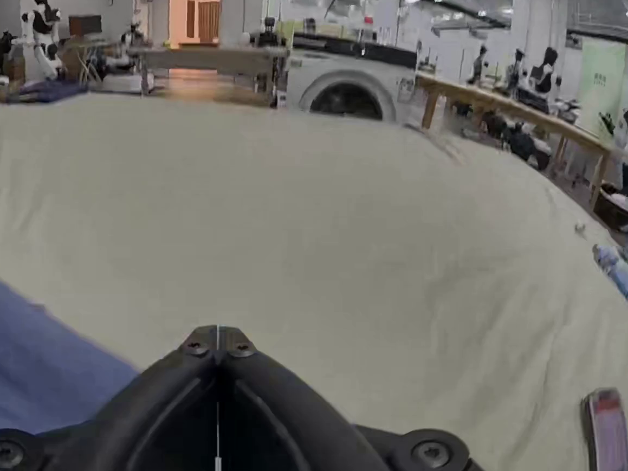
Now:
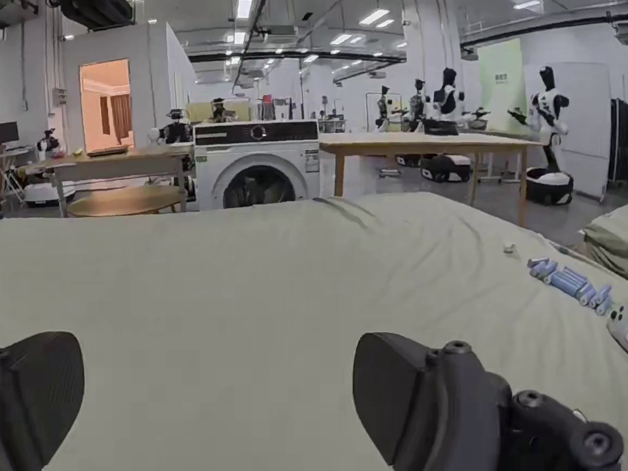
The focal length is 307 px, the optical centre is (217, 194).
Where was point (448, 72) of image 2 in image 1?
[550, 52]
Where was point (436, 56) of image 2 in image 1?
[541, 32]
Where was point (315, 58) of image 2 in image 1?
[417, 0]
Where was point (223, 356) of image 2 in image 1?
[315, 230]
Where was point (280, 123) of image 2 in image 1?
[381, 46]
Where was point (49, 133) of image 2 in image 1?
[134, 27]
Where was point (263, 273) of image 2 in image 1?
[354, 171]
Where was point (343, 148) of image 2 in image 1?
[437, 88]
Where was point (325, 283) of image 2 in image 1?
[413, 194]
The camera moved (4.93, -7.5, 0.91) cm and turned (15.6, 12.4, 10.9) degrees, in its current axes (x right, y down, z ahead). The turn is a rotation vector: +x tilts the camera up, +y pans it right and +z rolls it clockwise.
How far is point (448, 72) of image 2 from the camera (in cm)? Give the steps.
Match in image 1: (550, 52)
Lens distortion: too large to triangulate
Depth by eye ≈ 321.0 cm
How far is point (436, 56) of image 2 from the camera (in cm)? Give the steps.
Match in image 1: (541, 32)
Lens distortion: too large to triangulate
Depth by eye ≈ 490.9 cm
